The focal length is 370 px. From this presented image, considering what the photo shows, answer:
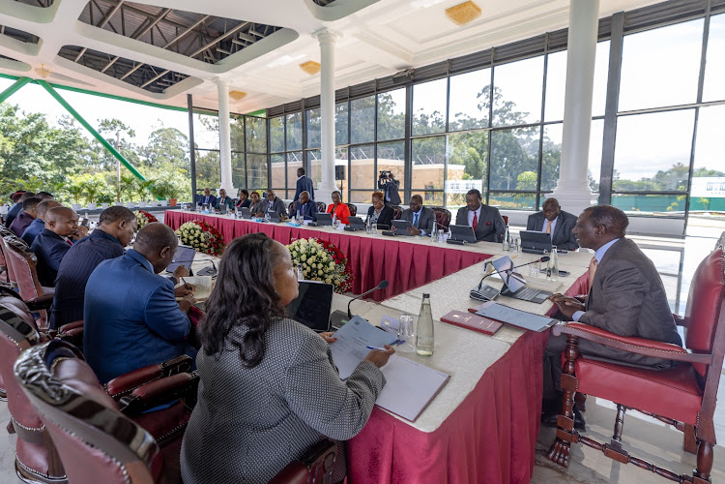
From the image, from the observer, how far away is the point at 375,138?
10492 mm

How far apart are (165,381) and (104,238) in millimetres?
1143

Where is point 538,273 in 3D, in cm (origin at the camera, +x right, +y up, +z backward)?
(129, -23, -268)

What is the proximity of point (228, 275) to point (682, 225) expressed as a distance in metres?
8.90

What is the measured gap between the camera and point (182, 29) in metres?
9.17

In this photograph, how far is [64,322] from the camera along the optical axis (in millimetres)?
2053

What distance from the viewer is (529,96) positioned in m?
7.74

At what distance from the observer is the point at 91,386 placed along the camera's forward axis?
29.1 inches

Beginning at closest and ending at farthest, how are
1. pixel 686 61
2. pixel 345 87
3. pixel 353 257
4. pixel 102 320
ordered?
pixel 102 320
pixel 353 257
pixel 686 61
pixel 345 87

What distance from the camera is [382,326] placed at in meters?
1.54

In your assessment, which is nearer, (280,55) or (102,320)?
(102,320)

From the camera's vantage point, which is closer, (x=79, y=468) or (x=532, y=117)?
(x=79, y=468)

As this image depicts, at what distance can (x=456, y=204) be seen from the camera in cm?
930

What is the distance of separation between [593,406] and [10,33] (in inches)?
571

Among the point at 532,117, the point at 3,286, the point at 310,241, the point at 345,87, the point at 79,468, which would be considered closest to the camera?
the point at 79,468

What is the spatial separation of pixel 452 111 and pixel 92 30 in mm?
8316

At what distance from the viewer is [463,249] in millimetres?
3723

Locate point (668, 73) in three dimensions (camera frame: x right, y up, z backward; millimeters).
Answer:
(5339, 2944, -6398)

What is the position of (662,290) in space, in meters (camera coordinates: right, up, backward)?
(1.37, -0.22, -1.67)

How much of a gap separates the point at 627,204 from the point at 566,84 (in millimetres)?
3105

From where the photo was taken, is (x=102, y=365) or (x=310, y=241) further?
(x=310, y=241)

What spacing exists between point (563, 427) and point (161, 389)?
1.79 m

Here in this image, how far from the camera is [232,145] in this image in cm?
1377
